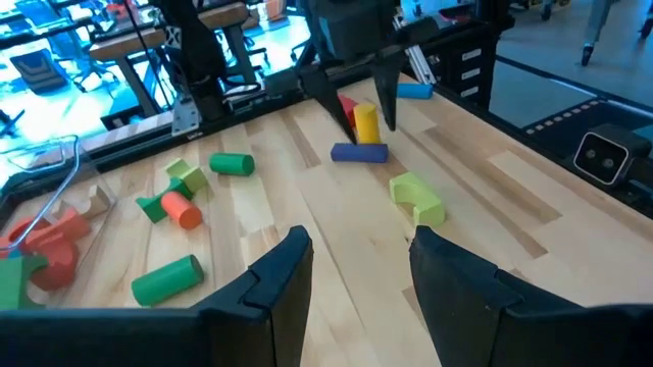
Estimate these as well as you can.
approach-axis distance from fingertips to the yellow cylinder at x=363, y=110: 0.357 meters
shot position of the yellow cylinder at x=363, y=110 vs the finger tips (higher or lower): higher
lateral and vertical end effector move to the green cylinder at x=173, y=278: 0.165 meters to the left, 0.142 meters down
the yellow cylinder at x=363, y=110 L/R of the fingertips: right
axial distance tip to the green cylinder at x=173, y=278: 0.178 meters
